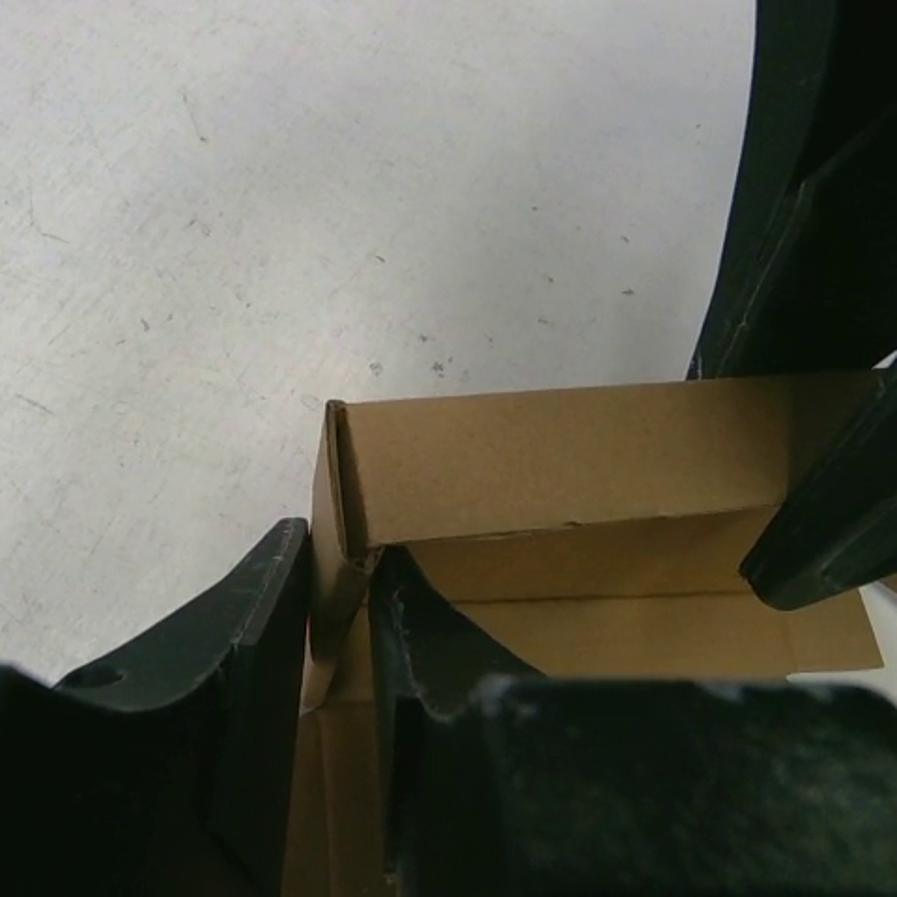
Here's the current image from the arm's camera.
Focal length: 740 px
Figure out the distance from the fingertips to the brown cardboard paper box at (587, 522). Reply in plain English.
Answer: Distance from the fingertips to the brown cardboard paper box at (587, 522): 5.7 centimetres.
